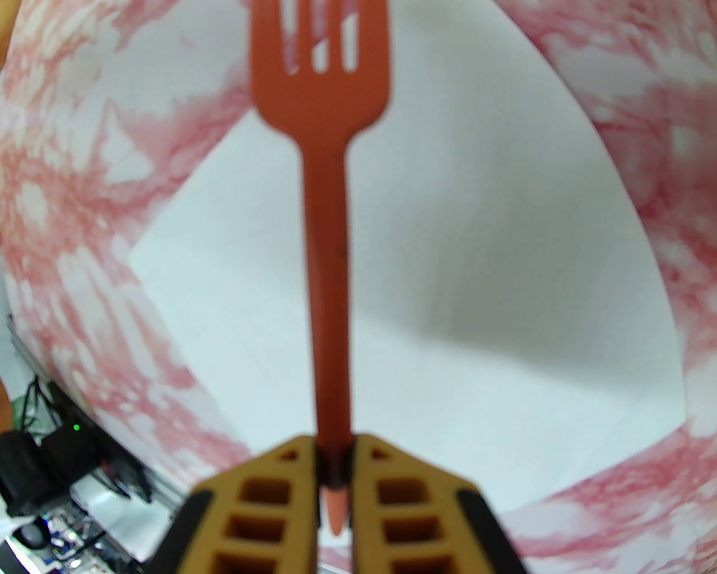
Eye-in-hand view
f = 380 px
How far is the spot at (600, 449) from me, looking through this camera (cm)?
Answer:
Measured from the camera, the spot at (600, 449) is 10.4 cm away.
Out of the spot at (103, 206) and the spot at (283, 169), which is closer in?
Answer:
Between the spot at (103, 206) and the spot at (283, 169), the lens is nearest to the spot at (283, 169).
Q: distance between the spot at (600, 449) and the spot at (99, 175) (cm)?
Answer:
Taking depth into account, the spot at (600, 449) and the spot at (99, 175) are 29.1 cm apart.
Along the optical axis, what's the offset from the spot at (281, 257) to the spot at (176, 246) (cm)?
Answer:
The depth of the spot at (176, 246) minus the depth of the spot at (281, 257) comes out to 2.4 cm.
More than 6 cm between the camera and the spot at (353, 228)? (yes/no)
Answer:
yes
What's the distance to the spot at (99, 175) from the camera position (cm)?
Answer:
The distance between the camera and the spot at (99, 175) comes out to 18.5 cm.
For the log: distance between the spot at (353, 228) and the spot at (283, 169) (cm)?
Answer:
The actual distance between the spot at (353, 228) and the spot at (283, 169) is close to 3.4 cm.
